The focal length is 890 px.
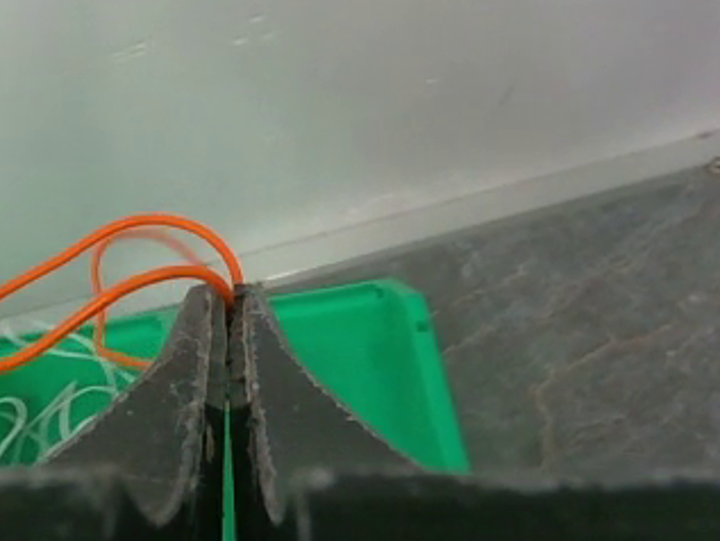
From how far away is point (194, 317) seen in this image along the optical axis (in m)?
0.130

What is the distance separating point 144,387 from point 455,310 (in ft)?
1.455

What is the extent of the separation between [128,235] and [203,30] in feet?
0.530

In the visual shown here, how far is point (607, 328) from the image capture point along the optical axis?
53.7 centimetres

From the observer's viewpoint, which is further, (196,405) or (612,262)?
(612,262)

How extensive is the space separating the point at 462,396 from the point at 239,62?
0.224 m

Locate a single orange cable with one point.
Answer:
(96, 289)

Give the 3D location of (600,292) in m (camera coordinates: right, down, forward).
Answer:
(0.140, 0.011, 0.548)

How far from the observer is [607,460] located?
1.641ft

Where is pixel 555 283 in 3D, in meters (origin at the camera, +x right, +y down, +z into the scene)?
(0.114, 0.006, 0.549)

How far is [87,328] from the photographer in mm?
479

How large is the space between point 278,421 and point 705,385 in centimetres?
47.6

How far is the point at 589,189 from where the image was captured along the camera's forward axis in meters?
0.595

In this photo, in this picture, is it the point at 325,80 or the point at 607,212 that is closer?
the point at 325,80

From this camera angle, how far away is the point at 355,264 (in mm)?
554

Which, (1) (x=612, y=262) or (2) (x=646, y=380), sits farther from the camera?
(1) (x=612, y=262)

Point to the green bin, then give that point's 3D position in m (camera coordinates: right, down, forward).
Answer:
(369, 362), at (0.004, 0.051, 0.512)

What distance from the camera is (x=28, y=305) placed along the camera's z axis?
20.93 inches

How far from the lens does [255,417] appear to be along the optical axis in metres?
0.093
